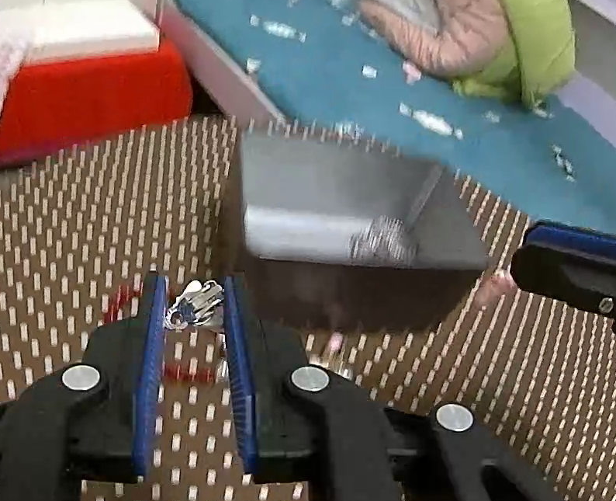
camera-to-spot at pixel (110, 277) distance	25.4 cm.
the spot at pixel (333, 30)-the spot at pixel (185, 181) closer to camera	The spot at pixel (185, 181).
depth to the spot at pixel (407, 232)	34.7 cm.
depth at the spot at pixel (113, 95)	112.7 cm.
